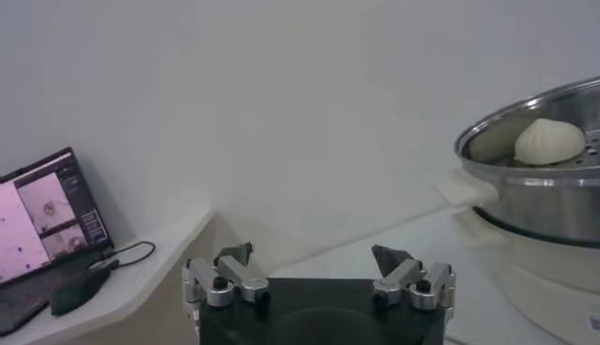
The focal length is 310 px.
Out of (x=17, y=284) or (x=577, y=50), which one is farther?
(x=17, y=284)

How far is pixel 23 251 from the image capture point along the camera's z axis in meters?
0.74

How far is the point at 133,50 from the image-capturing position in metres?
0.64

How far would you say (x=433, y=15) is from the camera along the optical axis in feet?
1.93

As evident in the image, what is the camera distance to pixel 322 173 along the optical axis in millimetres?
687

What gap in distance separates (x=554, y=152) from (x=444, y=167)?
27.8 cm

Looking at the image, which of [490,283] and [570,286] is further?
[490,283]

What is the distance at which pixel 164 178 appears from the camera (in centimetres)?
71.1

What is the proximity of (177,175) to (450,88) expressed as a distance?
620mm

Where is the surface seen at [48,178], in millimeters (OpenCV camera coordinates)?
(-582, 11, 701)

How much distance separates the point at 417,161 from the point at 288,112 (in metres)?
0.30

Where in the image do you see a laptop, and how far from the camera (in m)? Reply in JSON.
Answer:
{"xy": [47, 226], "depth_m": 0.721}

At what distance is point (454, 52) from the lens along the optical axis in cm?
60.5

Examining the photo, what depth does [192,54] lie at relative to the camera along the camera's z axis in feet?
2.09

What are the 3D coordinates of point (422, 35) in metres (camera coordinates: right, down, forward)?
(0.237, -0.271, 0.600)

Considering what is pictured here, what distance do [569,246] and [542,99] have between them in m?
0.25

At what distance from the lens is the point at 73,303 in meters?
0.46

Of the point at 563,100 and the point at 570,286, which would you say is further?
the point at 563,100
